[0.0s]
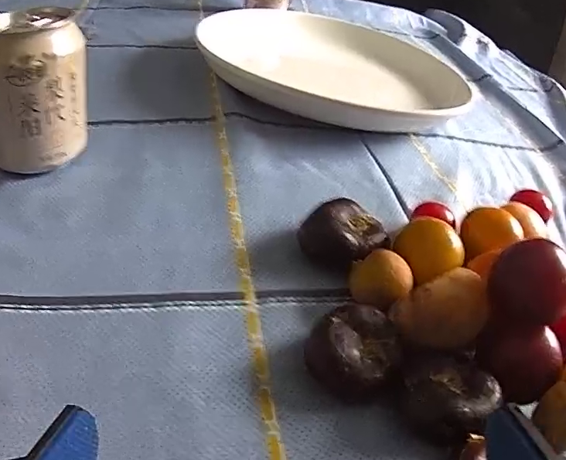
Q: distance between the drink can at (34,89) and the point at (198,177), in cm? 11.0 cm
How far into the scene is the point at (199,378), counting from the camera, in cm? 17.6 cm
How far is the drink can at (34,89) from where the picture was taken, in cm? 22.1 cm
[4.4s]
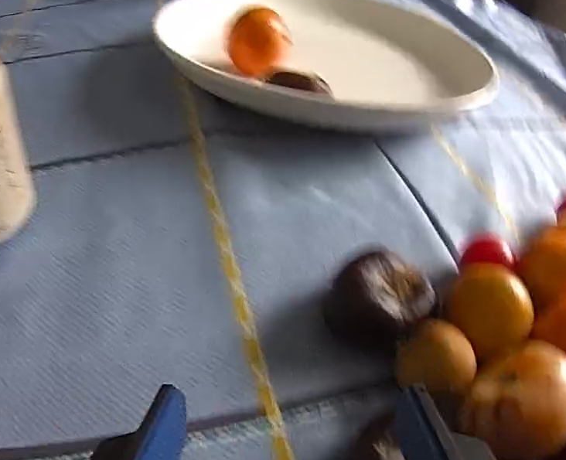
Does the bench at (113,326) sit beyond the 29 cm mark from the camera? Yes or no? no
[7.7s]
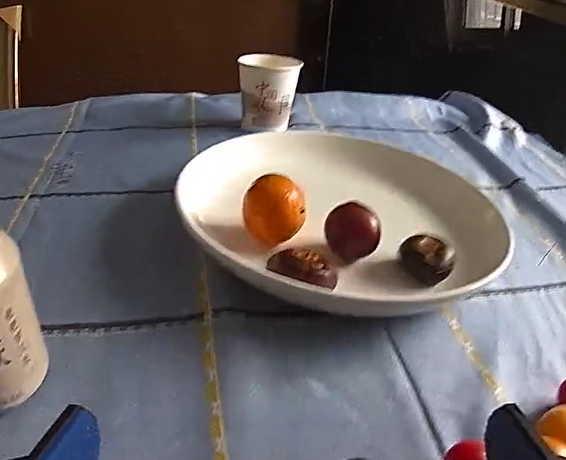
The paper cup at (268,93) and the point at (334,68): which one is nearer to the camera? the paper cup at (268,93)
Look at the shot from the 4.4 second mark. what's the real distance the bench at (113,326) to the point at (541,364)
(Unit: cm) 15.6 cm
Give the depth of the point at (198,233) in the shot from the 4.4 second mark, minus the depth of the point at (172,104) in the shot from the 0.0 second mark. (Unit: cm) -13.3 cm
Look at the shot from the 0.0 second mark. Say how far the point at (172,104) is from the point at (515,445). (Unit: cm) 32.5 cm
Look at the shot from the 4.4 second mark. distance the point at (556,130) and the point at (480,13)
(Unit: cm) 30.9 cm
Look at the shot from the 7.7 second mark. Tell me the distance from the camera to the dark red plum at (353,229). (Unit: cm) 30.8 cm
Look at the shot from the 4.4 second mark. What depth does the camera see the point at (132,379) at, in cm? 15.8 cm
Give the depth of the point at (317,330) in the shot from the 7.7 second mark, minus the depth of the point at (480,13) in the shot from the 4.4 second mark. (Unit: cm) -29.1 cm
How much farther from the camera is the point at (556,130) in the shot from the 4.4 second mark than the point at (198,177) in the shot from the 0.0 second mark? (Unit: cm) 6.9 cm
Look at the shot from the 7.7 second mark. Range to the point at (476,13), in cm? 127.6 cm
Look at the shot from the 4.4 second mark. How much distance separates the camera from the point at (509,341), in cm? 15.9 cm
